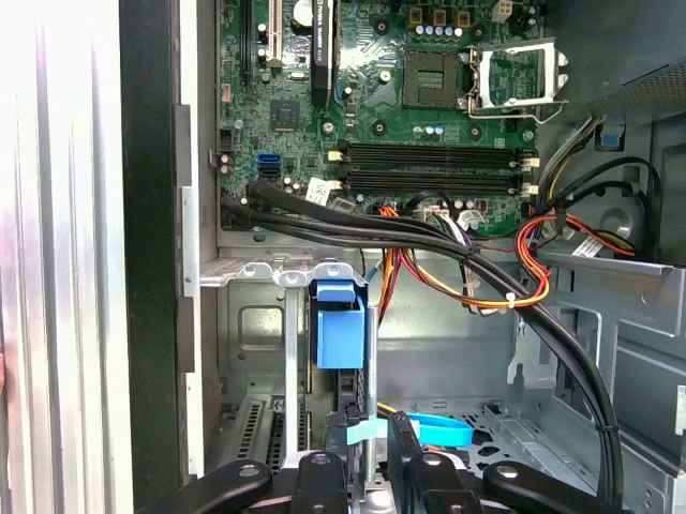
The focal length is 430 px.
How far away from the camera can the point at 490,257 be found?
0.344m

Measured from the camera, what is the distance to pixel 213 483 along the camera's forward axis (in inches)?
3.91

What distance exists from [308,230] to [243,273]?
3.07 inches

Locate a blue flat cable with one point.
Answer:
(440,428)

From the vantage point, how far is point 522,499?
3.87 inches

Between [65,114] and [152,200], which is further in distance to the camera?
[65,114]

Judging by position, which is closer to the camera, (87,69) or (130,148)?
(130,148)

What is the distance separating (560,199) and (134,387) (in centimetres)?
31.1

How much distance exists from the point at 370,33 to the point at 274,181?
0.435ft

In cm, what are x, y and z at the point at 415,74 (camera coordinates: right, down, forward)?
(5.5, -14.2, 31.9)

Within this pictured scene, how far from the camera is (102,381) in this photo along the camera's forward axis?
33.6 centimetres

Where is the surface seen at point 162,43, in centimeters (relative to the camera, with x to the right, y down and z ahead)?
(-6.8, -8.2, 15.8)

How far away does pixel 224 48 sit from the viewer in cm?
30.8

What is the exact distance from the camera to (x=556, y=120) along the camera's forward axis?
334 mm

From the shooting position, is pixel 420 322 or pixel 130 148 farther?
pixel 420 322

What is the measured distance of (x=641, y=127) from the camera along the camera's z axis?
0.348 meters

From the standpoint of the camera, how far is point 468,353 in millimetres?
362

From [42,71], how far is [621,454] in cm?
45.9
